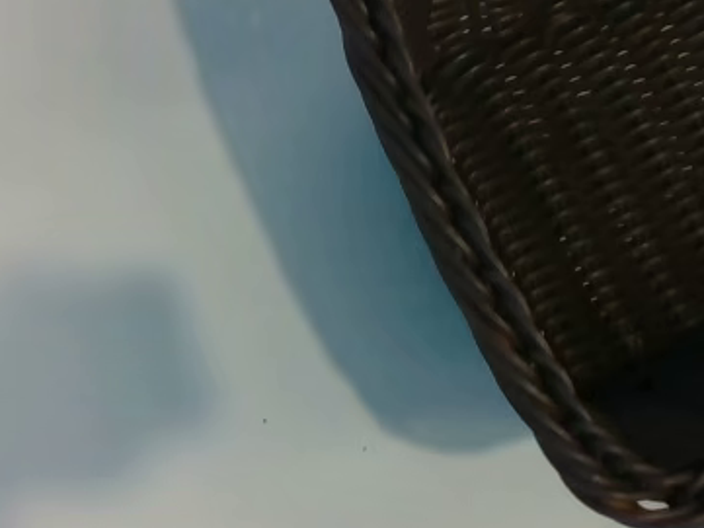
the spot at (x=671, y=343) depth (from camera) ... 34 cm
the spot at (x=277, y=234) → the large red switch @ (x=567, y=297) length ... no large red switch visible
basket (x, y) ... (x=463, y=277)
